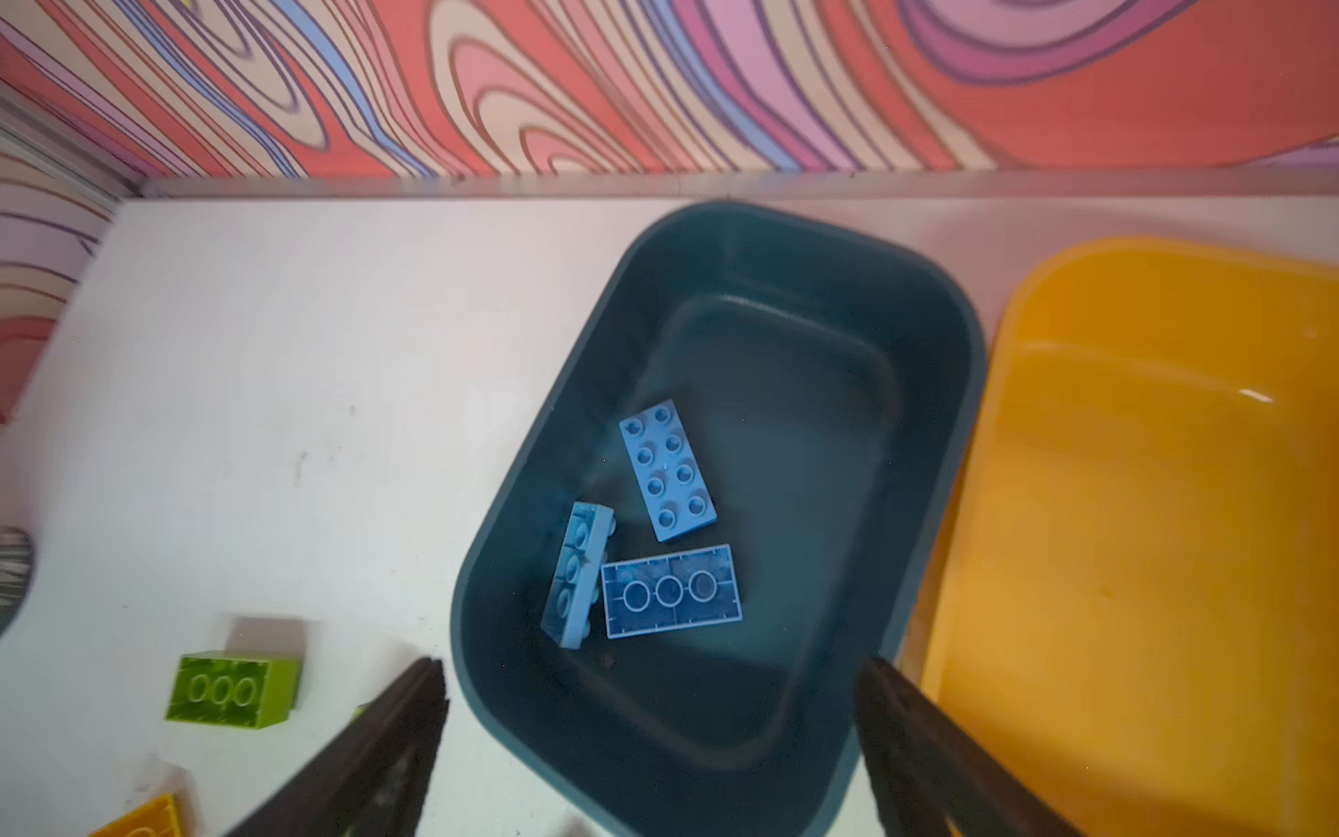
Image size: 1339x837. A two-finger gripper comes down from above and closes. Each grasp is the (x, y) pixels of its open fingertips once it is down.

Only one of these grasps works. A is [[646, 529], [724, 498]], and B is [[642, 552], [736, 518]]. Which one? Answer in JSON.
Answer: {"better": "A", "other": "blocked"}

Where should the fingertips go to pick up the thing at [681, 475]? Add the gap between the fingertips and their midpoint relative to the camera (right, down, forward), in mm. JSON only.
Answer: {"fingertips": [[628, 490], [717, 460]], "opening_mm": 51, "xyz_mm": [16, 30, 255]}

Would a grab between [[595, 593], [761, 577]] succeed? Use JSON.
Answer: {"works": true}

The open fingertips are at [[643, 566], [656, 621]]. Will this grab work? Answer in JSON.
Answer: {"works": false, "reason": "too_narrow"}

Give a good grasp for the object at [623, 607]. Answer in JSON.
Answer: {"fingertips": [[602, 601], [750, 571]]}

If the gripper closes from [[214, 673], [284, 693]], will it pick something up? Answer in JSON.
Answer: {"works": false, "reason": "too_narrow"}

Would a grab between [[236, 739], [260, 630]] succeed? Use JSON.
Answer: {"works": true}

